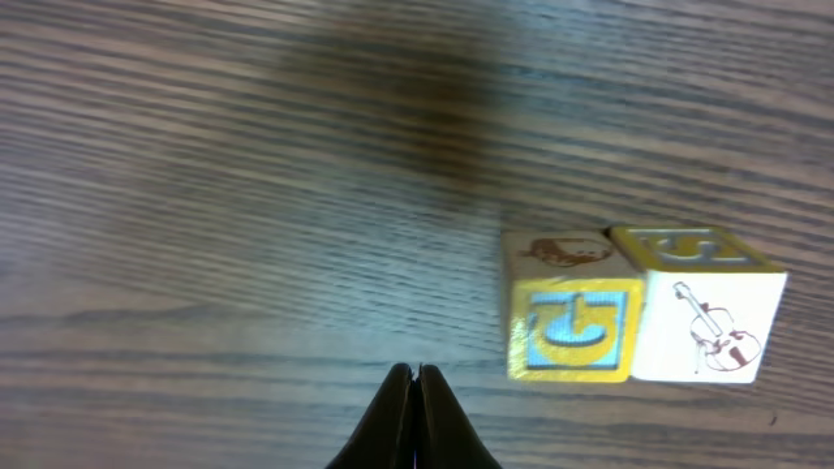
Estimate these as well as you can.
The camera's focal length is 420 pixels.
> Interpolating halfway from the yellow-faced block at [571, 282] toward the cream picture block at [713, 282], is the new point to the left or right of where you started?
right
> If the yellow-faced block at [571, 282] were exchanged with the cream picture block at [713, 282], would the yellow-faced block at [571, 282] have to travel leftward in the camera's view?
no
